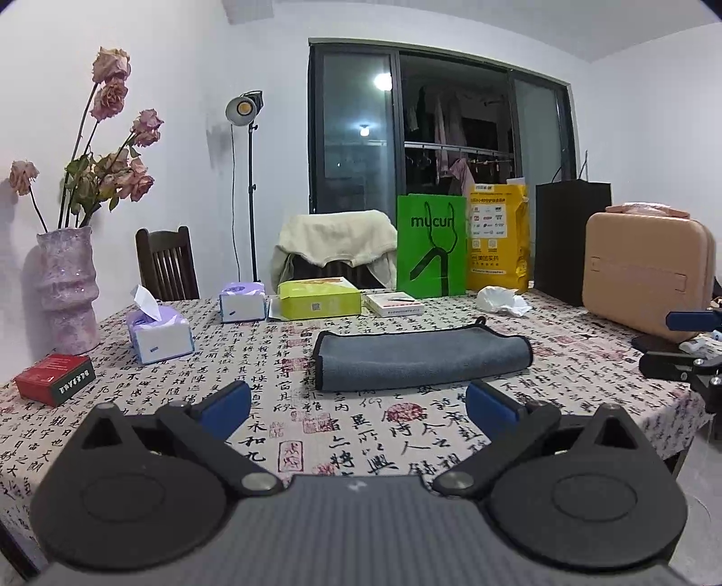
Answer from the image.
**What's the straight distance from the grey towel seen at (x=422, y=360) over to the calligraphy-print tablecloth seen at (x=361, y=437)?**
5.5 inches

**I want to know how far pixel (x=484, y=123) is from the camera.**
116.9 inches

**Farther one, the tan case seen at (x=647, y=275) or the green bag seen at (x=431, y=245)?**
the green bag

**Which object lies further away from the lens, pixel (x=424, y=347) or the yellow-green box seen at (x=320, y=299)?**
the yellow-green box seen at (x=320, y=299)

